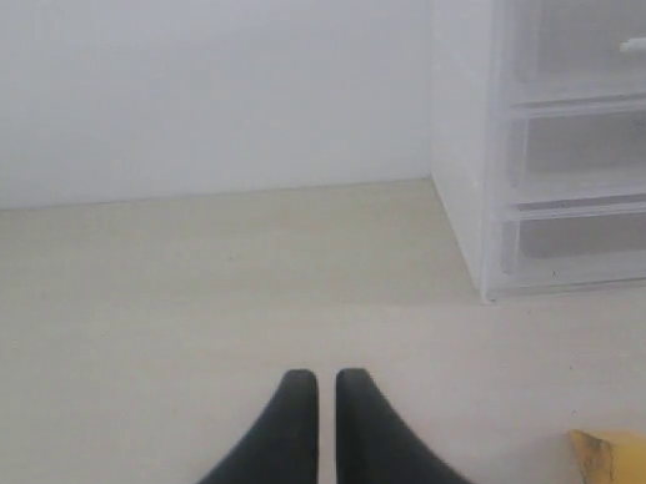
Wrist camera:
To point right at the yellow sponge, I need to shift 14 cm right and 11 cm down.
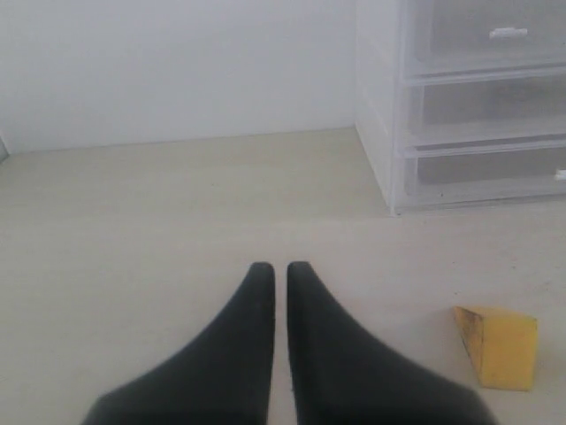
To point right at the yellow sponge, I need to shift 14 cm right and 11 cm down.
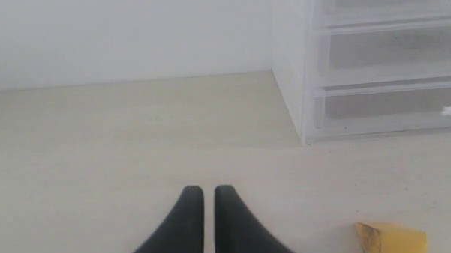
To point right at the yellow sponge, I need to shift 14 cm right and 11 cm down.
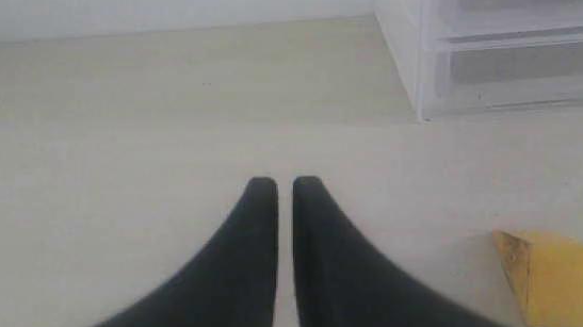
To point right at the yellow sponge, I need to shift 14 cm right and 11 cm down.
